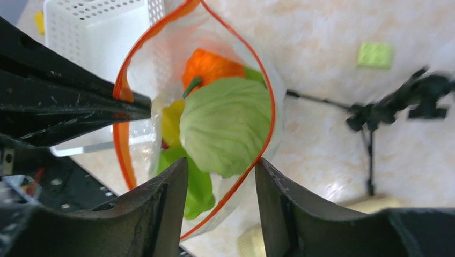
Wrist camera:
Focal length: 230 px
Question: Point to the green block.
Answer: (x=376, y=53)

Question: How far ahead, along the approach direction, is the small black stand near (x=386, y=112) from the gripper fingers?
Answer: 6.6 centimetres

